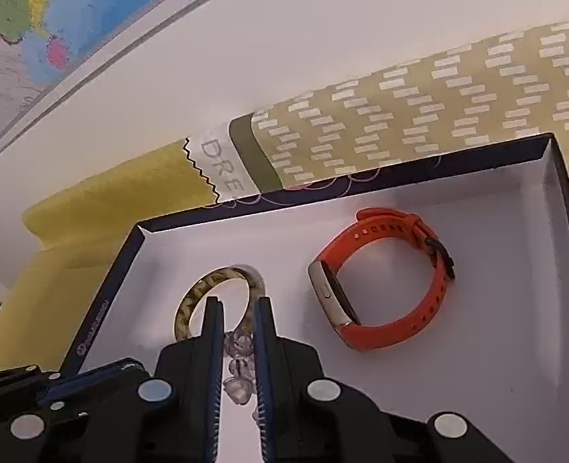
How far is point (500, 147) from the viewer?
16.9 centimetres

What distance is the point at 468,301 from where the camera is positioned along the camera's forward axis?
0.551ft

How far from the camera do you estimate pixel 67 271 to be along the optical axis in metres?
0.429

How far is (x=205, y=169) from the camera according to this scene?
347 millimetres

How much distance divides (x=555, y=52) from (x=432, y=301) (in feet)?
0.522

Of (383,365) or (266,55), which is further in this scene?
(266,55)

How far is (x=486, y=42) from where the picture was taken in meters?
0.205

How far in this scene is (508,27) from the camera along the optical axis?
0.201m

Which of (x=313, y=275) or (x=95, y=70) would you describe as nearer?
(x=313, y=275)

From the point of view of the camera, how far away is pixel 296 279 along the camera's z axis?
0.230 meters

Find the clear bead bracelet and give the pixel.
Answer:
(237,366)

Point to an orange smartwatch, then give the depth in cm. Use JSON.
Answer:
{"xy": [385, 289], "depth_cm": 19.5}

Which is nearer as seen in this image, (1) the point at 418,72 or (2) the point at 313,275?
(2) the point at 313,275

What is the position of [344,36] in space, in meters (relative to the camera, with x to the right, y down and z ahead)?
(0.042, -0.124, 0.245)

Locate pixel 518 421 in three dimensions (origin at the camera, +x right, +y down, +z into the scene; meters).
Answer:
(0.090, 0.072, 0.126)

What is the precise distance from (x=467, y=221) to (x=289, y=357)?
134 mm

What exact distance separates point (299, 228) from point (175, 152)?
16.2 centimetres

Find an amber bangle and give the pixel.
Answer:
[194,296]

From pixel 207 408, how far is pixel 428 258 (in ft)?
0.469

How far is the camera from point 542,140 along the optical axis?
0.157 metres
